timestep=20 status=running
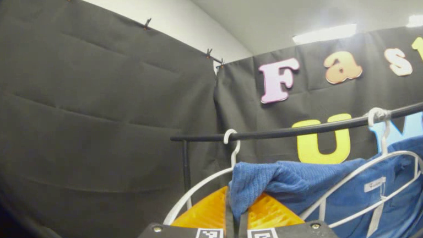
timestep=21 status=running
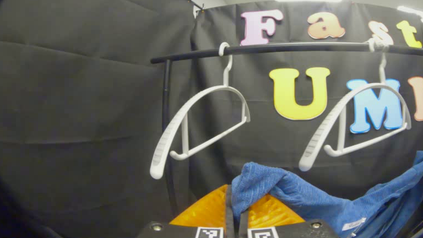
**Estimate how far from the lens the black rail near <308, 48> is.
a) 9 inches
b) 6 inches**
a

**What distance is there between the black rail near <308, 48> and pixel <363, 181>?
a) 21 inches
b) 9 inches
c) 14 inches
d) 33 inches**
d

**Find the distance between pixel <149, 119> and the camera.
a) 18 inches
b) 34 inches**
b

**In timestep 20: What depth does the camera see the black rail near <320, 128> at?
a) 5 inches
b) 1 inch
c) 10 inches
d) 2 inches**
c

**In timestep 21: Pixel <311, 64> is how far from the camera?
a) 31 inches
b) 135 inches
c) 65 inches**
a

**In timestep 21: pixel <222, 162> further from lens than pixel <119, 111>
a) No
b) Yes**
b

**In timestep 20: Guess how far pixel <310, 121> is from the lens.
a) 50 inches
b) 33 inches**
b

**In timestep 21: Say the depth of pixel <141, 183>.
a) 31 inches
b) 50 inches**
a

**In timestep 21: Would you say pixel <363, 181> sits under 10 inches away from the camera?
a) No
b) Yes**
a

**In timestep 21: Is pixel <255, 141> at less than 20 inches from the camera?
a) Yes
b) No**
b

